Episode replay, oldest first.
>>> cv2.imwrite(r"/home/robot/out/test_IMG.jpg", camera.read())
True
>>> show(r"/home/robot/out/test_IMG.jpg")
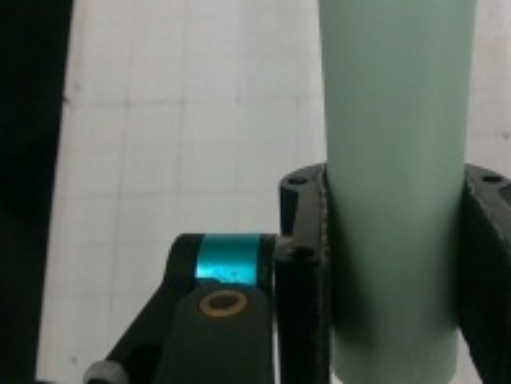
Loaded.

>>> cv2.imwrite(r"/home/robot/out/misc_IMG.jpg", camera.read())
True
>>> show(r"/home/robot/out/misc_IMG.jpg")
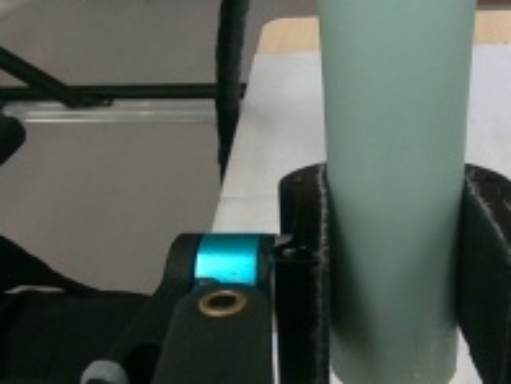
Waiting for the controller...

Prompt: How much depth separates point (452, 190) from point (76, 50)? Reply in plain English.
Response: That's about 1845 millimetres.

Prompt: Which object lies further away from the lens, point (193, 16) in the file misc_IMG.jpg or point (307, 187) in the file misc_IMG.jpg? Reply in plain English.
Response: Point (193, 16) in the file misc_IMG.jpg is further.

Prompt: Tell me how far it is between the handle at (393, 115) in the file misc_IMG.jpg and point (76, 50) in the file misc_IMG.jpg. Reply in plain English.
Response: 1996 millimetres or so.

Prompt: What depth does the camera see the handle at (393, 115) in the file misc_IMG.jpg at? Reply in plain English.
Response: The handle at (393, 115) in the file misc_IMG.jpg sits about 81 millimetres away.

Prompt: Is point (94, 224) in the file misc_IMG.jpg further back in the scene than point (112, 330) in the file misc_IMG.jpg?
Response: yes

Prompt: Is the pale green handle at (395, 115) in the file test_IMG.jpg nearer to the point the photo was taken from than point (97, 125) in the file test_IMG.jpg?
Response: yes

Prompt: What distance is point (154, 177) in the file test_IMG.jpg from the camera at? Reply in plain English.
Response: I'd say 231 millimetres.

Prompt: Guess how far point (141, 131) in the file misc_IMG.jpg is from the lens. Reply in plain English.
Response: Maybe 1592 millimetres.

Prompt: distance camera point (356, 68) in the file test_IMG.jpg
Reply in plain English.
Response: 81 millimetres, roughly.

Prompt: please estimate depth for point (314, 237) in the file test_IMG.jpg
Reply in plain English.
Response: Its depth is about 80 millimetres.

